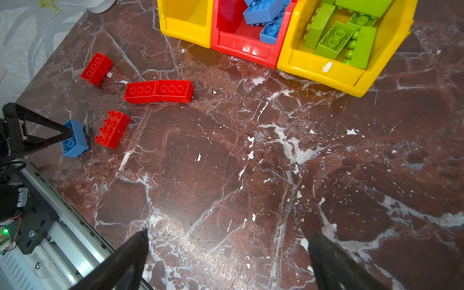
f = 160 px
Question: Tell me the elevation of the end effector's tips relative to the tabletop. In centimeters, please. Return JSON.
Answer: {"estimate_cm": 14.3}

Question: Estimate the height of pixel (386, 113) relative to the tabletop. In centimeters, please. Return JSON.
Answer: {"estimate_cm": 0.0}

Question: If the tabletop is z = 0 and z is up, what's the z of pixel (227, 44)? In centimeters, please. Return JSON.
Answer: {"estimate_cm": 3.7}

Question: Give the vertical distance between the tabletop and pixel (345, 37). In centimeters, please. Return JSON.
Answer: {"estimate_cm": 2.0}

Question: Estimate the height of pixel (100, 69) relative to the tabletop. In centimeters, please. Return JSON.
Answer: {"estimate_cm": 1.7}

